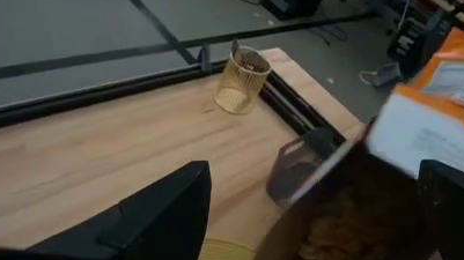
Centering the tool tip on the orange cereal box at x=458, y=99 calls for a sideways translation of 0.078 meters to the right.
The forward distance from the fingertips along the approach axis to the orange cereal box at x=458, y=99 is 0.087 meters.
